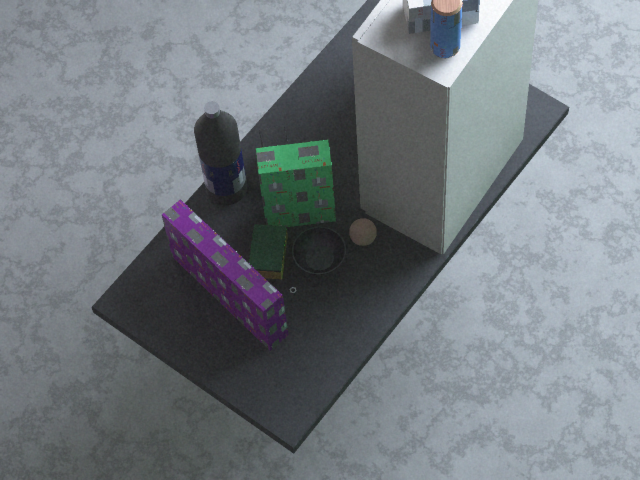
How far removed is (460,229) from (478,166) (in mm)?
178

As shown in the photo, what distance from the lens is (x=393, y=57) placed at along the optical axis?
9.889 ft

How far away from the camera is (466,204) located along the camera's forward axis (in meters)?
3.492

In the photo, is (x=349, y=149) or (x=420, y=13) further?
(x=349, y=149)

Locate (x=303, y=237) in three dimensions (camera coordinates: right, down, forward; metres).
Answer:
(-0.034, -0.005, 3.529)

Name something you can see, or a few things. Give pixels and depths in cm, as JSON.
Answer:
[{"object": "box", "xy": [226, 275], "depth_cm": 332.0}, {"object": "can", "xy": [445, 27], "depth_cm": 292.3}]

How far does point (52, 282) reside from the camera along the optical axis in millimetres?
4300

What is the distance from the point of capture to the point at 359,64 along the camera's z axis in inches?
121.81

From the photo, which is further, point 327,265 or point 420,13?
point 327,265

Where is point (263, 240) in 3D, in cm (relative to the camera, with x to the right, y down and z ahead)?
(-11.6, 0.1, 351.5)

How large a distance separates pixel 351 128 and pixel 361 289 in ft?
1.276

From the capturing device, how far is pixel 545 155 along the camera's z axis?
4.411 m

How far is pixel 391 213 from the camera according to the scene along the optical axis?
3508 millimetres

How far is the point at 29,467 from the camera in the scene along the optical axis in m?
4.066

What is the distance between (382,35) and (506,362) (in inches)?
52.28

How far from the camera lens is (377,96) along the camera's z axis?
124.01 inches

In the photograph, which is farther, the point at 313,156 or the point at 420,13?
the point at 313,156

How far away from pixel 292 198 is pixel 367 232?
17.0 centimetres
